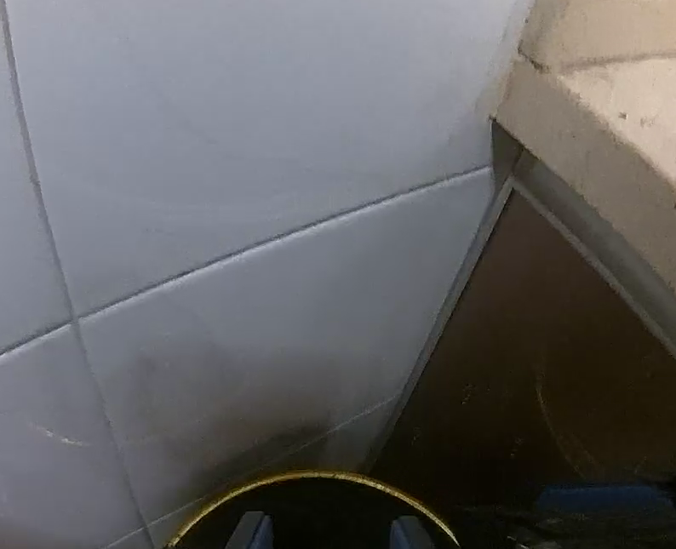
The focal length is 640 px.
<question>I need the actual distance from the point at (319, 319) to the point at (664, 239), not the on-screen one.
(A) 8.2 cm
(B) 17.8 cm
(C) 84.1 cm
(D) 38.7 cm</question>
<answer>(B)</answer>
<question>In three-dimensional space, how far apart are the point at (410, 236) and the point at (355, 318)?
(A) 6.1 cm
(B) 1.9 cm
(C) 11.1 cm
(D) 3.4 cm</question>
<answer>(A)</answer>
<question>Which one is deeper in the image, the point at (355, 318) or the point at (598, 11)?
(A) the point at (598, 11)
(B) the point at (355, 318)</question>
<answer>(B)</answer>
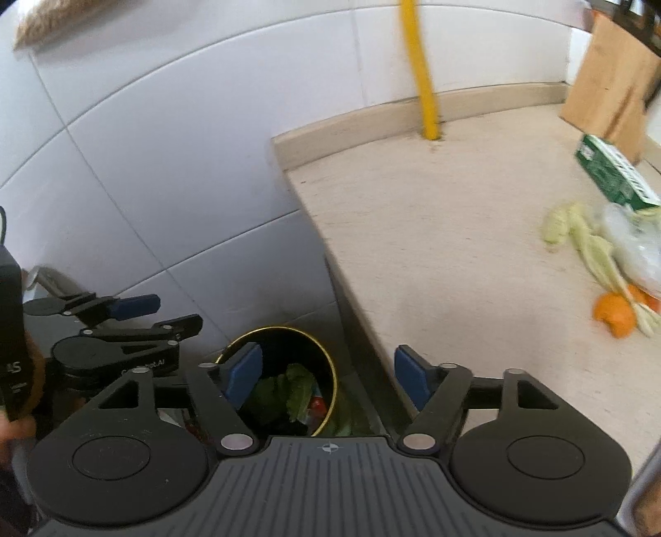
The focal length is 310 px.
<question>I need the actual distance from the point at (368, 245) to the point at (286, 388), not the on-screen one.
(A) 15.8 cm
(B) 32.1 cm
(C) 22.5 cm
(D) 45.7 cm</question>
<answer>(D)</answer>
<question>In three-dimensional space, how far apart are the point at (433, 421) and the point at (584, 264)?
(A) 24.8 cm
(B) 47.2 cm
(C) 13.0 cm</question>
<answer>(A)</answer>
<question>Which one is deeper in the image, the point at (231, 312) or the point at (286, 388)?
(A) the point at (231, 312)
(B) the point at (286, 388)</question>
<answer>(B)</answer>
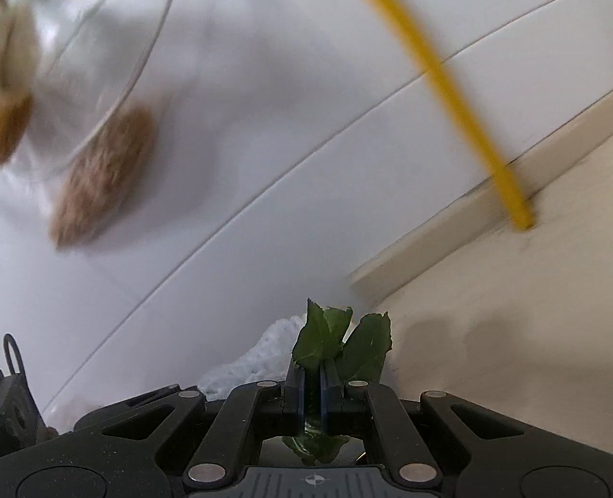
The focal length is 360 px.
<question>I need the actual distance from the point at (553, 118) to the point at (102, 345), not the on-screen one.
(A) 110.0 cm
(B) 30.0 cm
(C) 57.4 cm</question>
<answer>(C)</answer>
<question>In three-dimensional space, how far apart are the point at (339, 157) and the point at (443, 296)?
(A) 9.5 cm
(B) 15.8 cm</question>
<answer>(B)</answer>
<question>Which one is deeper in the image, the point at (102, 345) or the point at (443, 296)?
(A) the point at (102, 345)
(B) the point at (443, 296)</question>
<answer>(A)</answer>
